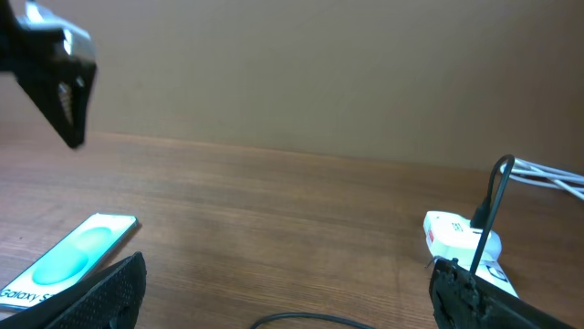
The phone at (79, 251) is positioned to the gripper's left.
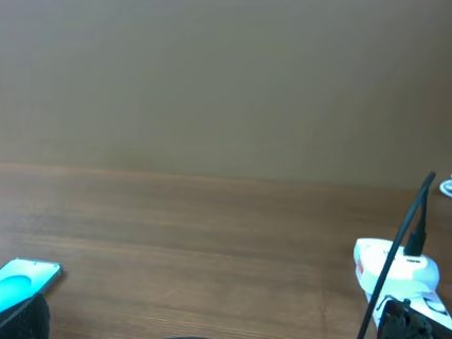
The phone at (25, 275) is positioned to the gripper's left.
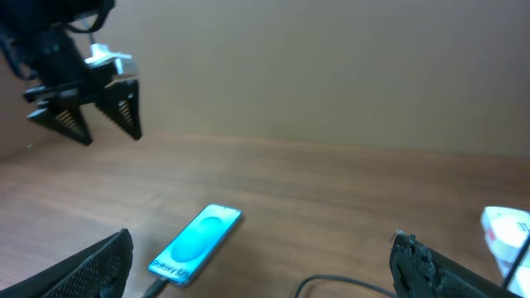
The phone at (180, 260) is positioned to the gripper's left.
